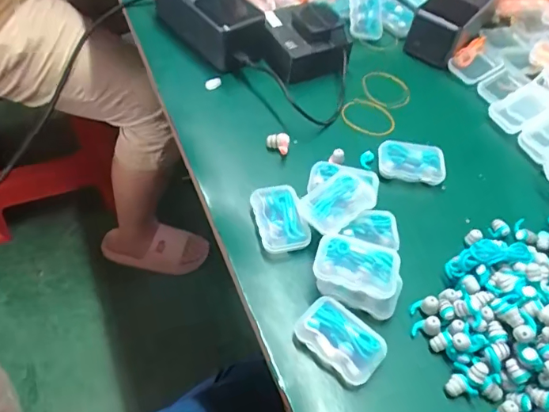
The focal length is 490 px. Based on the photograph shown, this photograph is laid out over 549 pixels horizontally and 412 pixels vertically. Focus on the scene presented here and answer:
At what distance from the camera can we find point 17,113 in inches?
44.80

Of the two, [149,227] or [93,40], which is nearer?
[93,40]

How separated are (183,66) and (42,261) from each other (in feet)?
2.714

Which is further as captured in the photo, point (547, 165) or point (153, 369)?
point (153, 369)

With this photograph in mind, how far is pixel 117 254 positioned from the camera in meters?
1.133

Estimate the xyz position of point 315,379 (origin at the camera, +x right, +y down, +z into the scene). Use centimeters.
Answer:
(2.6, 10.9, 30.7)

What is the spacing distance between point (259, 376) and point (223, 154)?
250 mm

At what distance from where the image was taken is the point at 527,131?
0.441 m

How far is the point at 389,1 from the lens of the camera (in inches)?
21.24

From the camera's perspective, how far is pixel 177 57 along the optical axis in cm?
49.4

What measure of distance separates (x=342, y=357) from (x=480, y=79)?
12.96 inches

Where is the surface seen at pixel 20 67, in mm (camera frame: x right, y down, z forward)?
(-380, -207, 731)

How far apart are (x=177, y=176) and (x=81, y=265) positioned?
1.255 ft

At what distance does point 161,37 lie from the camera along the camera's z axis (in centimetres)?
51.9

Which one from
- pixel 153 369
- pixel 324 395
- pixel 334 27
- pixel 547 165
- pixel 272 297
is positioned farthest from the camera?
pixel 153 369

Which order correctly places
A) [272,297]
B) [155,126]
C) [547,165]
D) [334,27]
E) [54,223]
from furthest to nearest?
[54,223] > [155,126] > [334,27] > [547,165] > [272,297]

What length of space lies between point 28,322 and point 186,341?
1.107ft

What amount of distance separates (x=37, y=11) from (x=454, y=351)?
72.8 centimetres

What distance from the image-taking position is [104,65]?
0.734 metres

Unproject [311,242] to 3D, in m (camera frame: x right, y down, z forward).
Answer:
(0.027, 0.027, 0.358)

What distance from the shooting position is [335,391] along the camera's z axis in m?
0.305

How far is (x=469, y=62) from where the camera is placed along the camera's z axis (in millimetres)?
512

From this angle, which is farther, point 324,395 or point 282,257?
point 282,257
